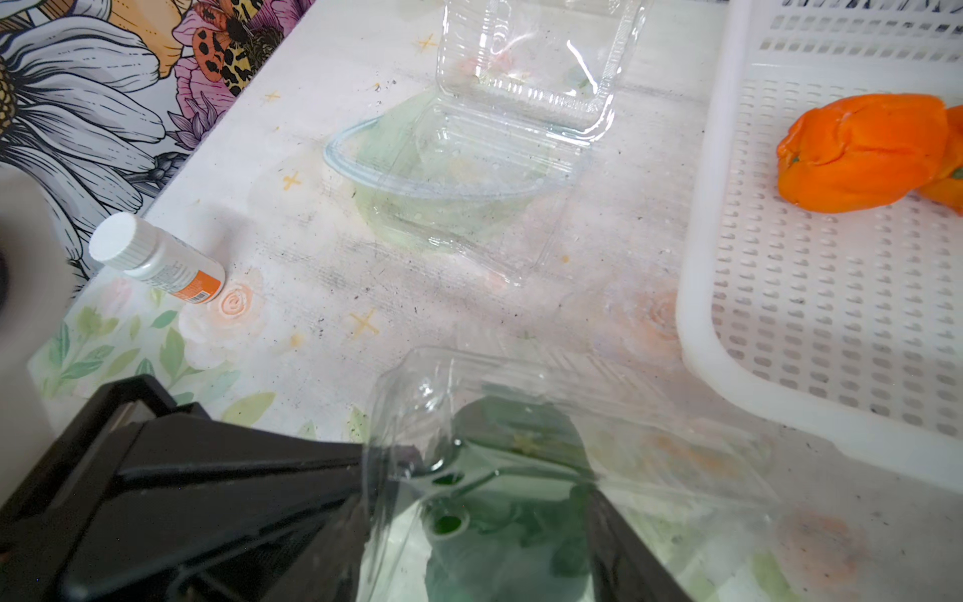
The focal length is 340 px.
**What's the planar correction from the current tool axis to the lid located at (125, 237)? Answer in centimeters.**
left: 25.8 and up: 2.4

**What's the planar correction from the current tool axis to the container located at (463, 168)? Answer in centimeters.**
left: 1.2 and up: 6.0

**Say whether the white basket located at (820, 304) is less than 18 cm from the pincer tips. Yes or no?**
no

**How far is the lid located at (125, 237) beyond where the jaws currently end, along the gripper axis? Answer in centimeters. Just the number.**
18.1

**Is the container located at (463, 168) beyond where the jaws end up after a 48 cm advance along their pointing direction? Yes or no?**
no

